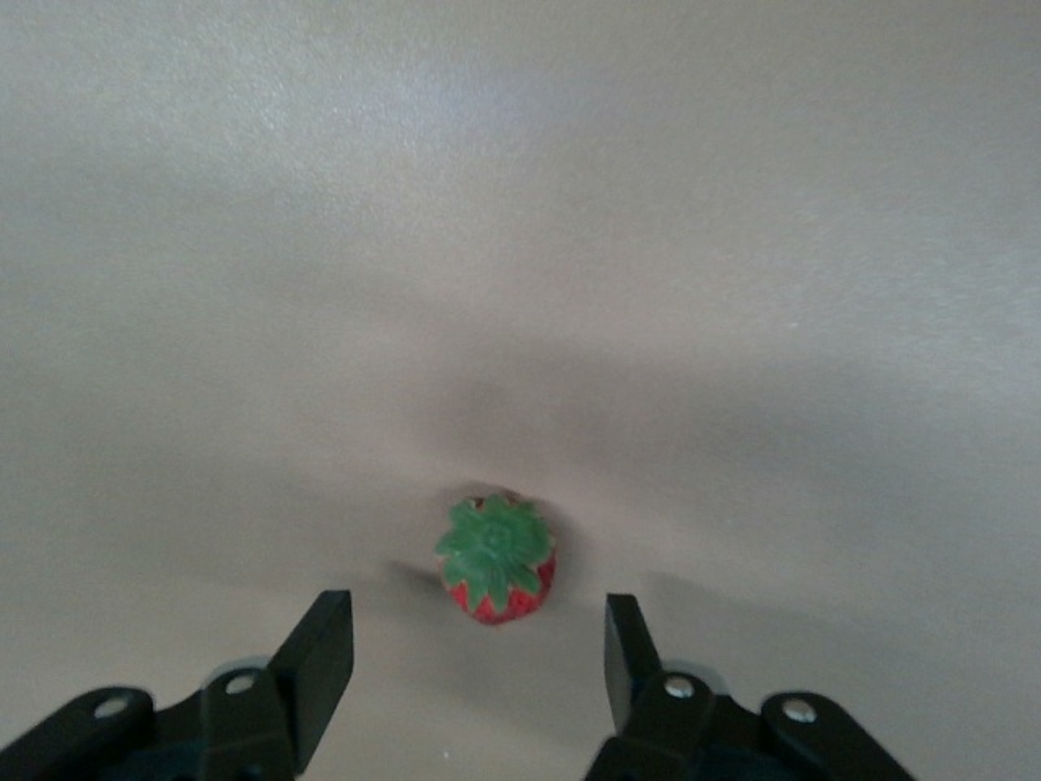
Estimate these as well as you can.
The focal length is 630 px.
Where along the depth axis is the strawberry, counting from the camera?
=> 6 inches.
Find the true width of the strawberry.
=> 1 inch.
